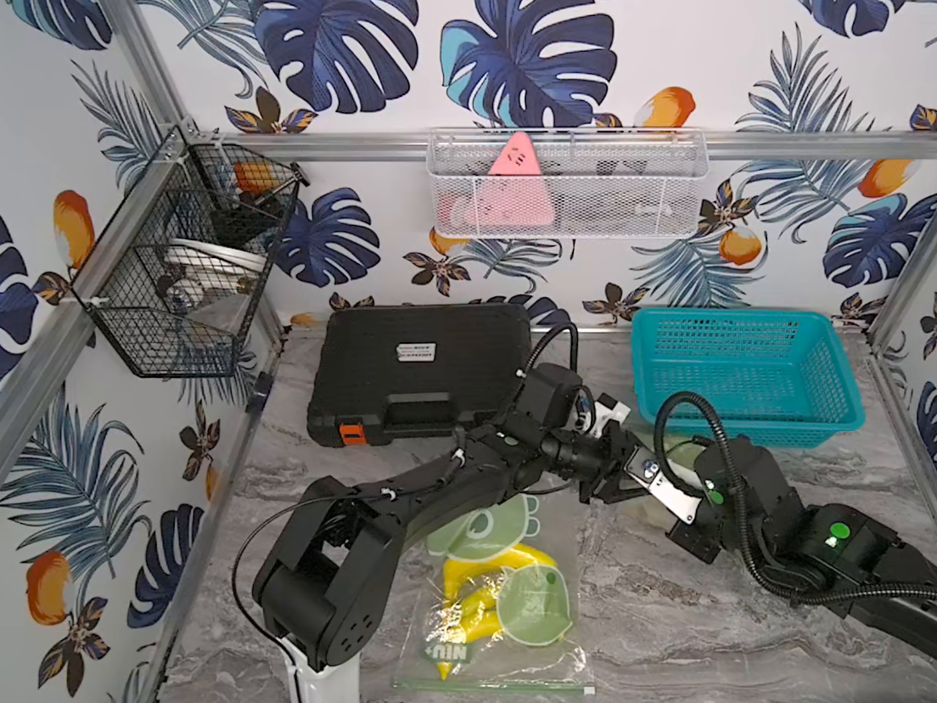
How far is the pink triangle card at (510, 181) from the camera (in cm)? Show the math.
Opposite edges: (510, 135), (510, 227)
Real size ≈ 12.8 cm
Size in the image = 227 - 135 = 92 px
Focal length ≈ 630 px
Distance = focal length * real size / size in the image = 630 * 12.8 / 92 = 87.7 cm
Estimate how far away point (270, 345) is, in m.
1.258
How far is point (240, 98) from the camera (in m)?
0.908
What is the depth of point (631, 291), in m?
1.225
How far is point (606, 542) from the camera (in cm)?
96.4
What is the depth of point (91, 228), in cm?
77.3
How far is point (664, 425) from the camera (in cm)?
60.3
